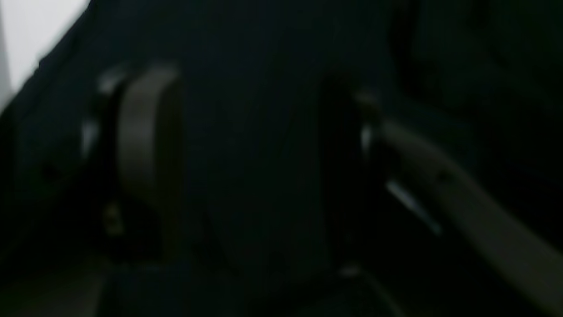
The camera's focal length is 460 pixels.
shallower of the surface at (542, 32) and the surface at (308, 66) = The surface at (542, 32)
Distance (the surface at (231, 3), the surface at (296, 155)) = 4.5 inches
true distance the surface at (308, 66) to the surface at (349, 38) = 1.1 inches
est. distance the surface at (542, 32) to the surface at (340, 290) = 5.7 inches
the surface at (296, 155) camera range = 10.2 inches
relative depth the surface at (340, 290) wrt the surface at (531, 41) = 1.7 inches
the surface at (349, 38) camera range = 9.6 inches
